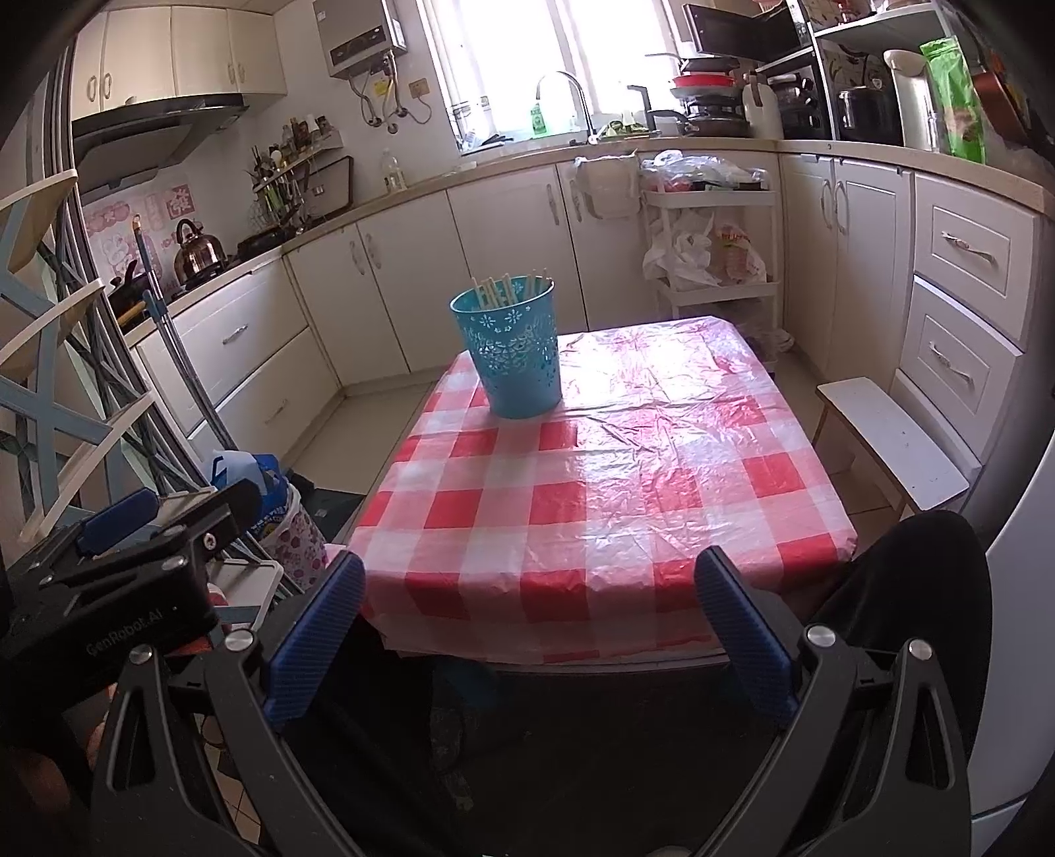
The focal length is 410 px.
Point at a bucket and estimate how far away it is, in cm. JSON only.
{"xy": [511, 343], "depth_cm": 45.9}
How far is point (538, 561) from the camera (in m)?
0.34
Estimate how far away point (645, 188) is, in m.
0.94
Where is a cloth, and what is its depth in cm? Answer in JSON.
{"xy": [547, 540], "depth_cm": 35.8}
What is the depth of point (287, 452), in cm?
133.8
